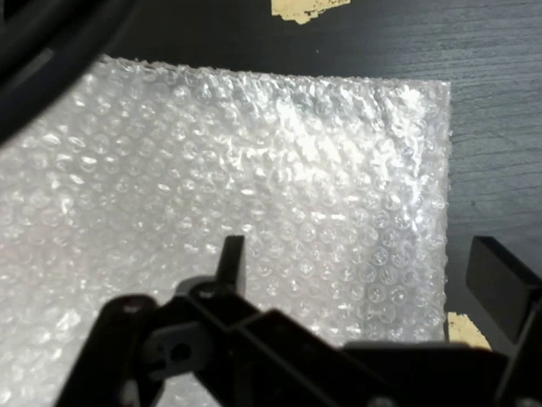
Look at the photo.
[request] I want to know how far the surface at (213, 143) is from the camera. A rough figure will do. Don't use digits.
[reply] Twenty-seven centimetres.
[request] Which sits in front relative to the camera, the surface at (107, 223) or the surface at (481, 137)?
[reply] The surface at (481, 137).
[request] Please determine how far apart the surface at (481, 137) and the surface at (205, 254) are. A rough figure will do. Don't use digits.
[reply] Eighteen centimetres.
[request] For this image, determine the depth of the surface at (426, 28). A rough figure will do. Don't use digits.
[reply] Twenty-five centimetres.
